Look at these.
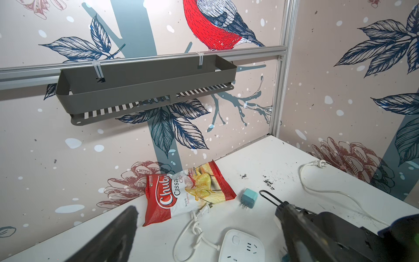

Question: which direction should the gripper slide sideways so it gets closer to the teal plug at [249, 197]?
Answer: right

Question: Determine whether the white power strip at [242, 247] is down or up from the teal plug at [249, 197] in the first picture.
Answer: down

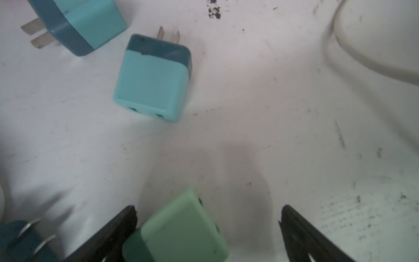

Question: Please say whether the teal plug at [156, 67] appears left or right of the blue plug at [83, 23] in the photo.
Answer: right

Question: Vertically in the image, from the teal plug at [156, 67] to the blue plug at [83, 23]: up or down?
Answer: up

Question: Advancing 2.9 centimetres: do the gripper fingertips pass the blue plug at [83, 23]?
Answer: no

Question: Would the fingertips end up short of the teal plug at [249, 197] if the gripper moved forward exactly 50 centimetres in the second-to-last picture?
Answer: no

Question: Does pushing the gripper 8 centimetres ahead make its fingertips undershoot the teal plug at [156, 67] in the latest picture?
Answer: no

